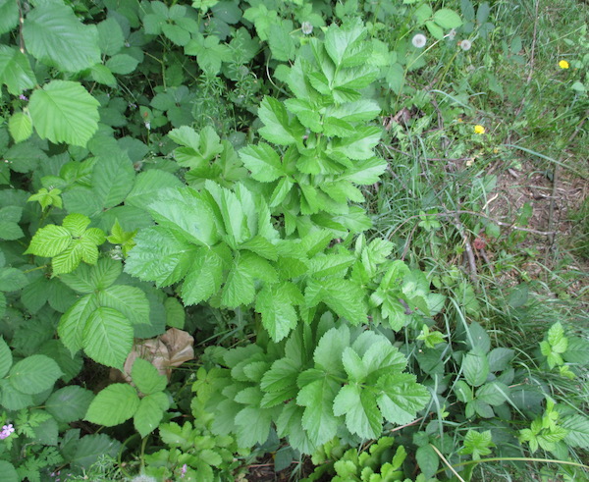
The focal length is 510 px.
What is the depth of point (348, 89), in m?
0.489
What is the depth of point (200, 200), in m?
0.420
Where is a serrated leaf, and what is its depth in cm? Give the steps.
Pixel: (64, 113)
Edge pixels: (31, 95), (96, 130)
Size in the image = sqrt((96 - 31)^2 + (130 - 95)^2) = 74 px
True size: about 7.1 cm
Distance = focal length * true size / size in the image = 510 * 7.1 / 74 = 48.9 cm
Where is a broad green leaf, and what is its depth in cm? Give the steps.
Pixel: (319, 407)
Edge pixels: (317, 370), (320, 444)
Size in the image = sqrt((320 - 317)^2 + (444 - 370)^2) = 74 px
True size: about 6.9 cm
Distance = focal length * true size / size in the image = 510 * 6.9 / 74 = 47.6 cm
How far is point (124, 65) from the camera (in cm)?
71.4
